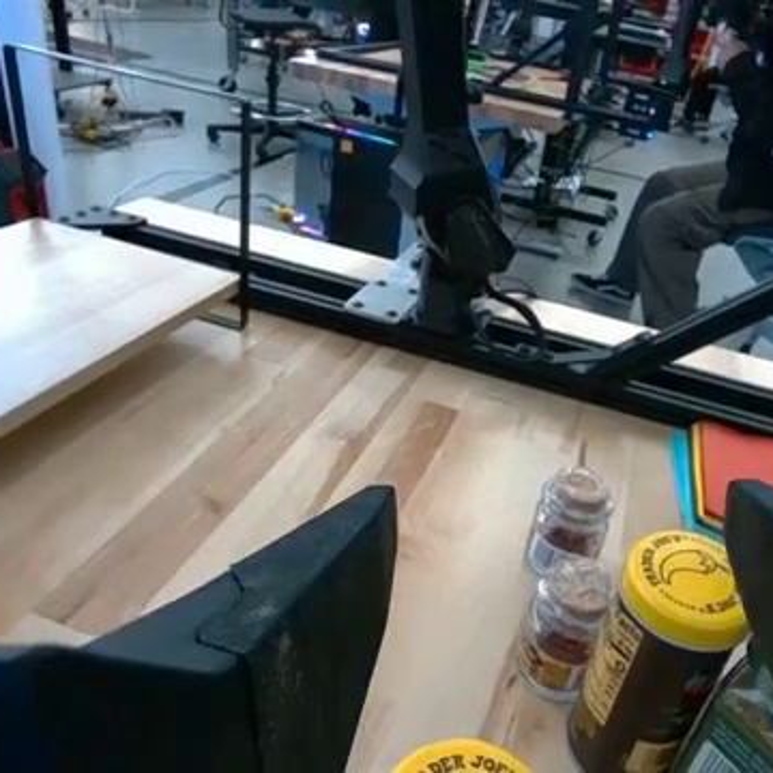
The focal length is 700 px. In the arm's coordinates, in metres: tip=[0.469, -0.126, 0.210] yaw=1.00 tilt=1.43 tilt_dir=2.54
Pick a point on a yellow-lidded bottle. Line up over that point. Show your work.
Yellow-lidded bottle: pixel (658, 645)
Going straight down, the gripper lands: below the picture
Offset right in the picture ≈ 0.074 m
Offset up in the picture ≈ 0.089 m
Picture right, in the arm's axes = (cos(yaw), sin(yaw)) = (cos(1.00), sin(1.00)) = (0.540, 0.841)
Picture up, in the arm's axes = (-sin(yaw), cos(yaw)) = (-0.841, 0.540)
Move = offset right × picture right + offset up × picture up = 0.074 × (0.540, 0.841) + 0.089 × (-0.841, 0.540) = (-0.035, 0.110) m
Goal = tip + move = (0.469, -0.126) + (-0.035, 0.110) = (0.434, -0.016) m
Length of the move = √((-0.035)² + 0.110²) = 0.115 m
Already lined up (within 0.02 m)? 0.115 ≥ 0.02, so no
